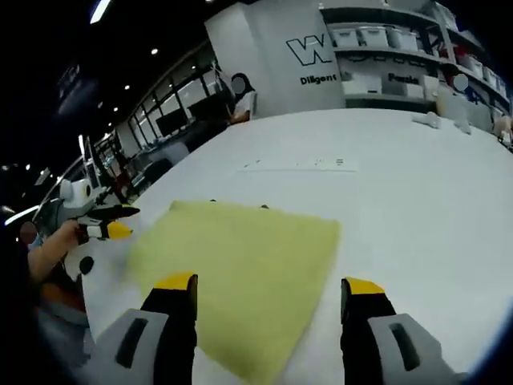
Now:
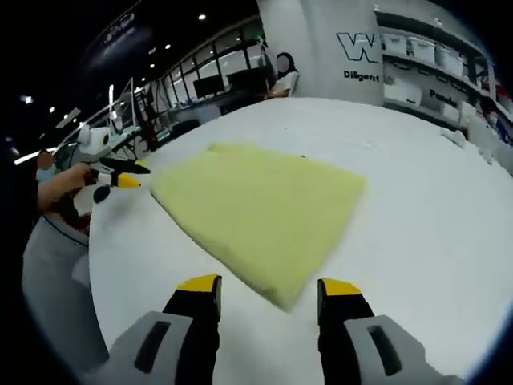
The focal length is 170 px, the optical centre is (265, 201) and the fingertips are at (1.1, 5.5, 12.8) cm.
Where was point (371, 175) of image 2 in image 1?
[346, 205]
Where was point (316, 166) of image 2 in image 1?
[283, 217]
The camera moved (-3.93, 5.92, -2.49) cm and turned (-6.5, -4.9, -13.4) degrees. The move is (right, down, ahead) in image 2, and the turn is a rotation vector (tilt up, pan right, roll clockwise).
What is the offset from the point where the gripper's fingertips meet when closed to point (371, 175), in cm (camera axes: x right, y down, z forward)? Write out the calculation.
Match in image 1: (346, 205)
Lens distortion: too large to triangulate
Depth by eye: about 23.3 cm
Right of the camera: about 17.1 cm
Down from the camera: about -4.2 cm
From the fingertips = (right, down, depth) - fingertips = (17.1, -4.2, 23.3) - (1.1, 5.5, 12.8) = (16.0, -9.7, 10.5) cm
Between the fingers? no
